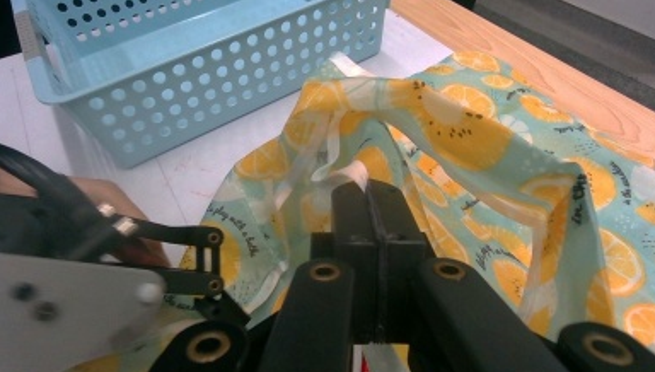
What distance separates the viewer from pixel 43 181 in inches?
5.26

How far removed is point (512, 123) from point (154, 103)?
11.02 inches

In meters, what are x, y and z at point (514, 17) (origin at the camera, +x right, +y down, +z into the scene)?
(0.792, -0.712, 1.564)

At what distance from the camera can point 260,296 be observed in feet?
0.73

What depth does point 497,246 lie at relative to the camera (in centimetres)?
24.0

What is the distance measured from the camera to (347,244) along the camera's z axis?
79 millimetres

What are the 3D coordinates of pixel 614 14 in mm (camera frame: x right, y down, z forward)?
(1056, -630, 1352)

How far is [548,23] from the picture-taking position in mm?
1518

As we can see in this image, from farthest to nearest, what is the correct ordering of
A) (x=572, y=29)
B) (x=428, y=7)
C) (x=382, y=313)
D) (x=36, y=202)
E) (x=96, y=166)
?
(x=572, y=29) → (x=428, y=7) → (x=96, y=166) → (x=36, y=202) → (x=382, y=313)

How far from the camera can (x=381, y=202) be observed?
0.10 meters

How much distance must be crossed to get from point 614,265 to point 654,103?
136.8cm

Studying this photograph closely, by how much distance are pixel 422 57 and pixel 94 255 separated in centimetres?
33.7

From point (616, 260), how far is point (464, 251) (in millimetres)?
93

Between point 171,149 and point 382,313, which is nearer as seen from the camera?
point 382,313

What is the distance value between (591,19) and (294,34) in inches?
63.66

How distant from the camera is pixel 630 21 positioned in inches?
52.17

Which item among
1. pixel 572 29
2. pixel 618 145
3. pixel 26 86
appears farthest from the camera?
pixel 572 29

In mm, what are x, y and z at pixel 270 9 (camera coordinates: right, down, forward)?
(-68, -210, 444)

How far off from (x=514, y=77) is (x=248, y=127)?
0.826 feet

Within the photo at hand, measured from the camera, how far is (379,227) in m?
0.09

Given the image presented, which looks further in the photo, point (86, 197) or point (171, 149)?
point (171, 149)

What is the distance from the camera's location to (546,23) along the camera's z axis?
4.984ft

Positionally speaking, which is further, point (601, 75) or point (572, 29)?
point (572, 29)
